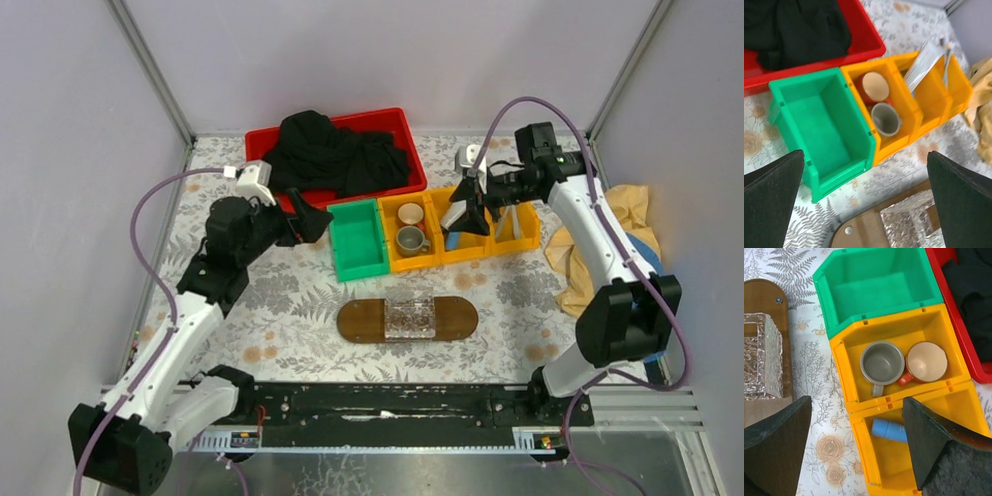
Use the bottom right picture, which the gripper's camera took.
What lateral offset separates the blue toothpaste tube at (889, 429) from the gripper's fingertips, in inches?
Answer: It comes to 1.9 inches to the right.
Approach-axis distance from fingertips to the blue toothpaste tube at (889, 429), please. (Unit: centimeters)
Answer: Roughly 6.9 centimeters.
